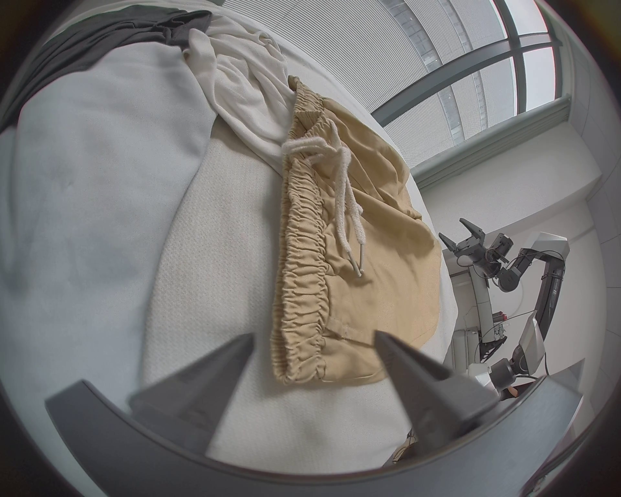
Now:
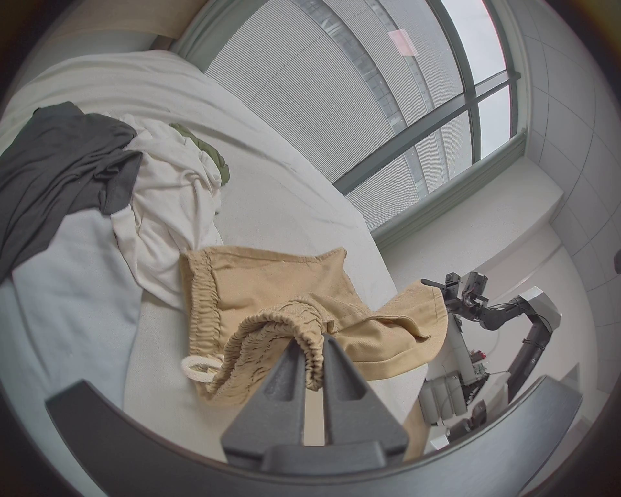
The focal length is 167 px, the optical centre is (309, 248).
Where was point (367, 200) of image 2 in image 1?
[401, 137]
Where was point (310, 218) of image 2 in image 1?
hidden
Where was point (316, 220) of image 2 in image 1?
hidden
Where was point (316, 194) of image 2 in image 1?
[357, 118]
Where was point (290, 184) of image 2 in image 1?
[335, 100]
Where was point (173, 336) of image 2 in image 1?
[253, 181]
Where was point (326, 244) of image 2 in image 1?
hidden
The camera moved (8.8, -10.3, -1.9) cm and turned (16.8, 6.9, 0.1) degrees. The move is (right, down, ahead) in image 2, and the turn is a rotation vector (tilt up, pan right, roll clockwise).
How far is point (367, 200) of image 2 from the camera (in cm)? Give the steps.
In image 1: (401, 137)
Lens distortion: too large to triangulate
Estimated depth ~ 155.0 cm
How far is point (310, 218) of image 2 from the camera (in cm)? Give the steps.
In image 1: hidden, so can't triangulate
Estimated depth ~ 54.1 cm
